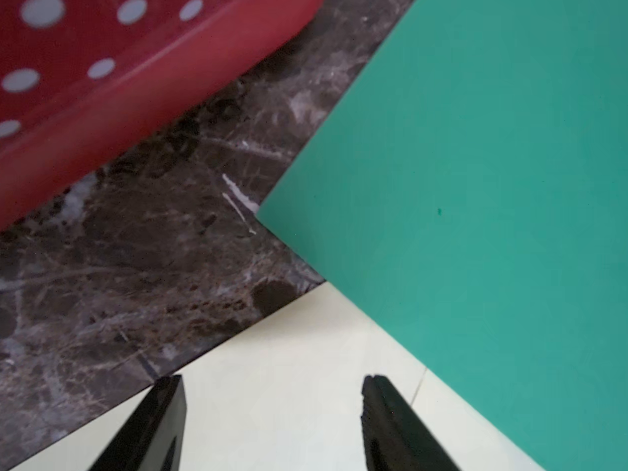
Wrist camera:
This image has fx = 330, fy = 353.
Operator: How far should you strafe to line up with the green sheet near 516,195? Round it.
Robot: Right: 10 centimeters.
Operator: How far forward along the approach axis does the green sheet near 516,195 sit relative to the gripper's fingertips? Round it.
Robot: 6 centimeters.
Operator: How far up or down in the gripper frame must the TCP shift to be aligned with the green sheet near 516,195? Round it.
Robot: Up: 3 centimeters.
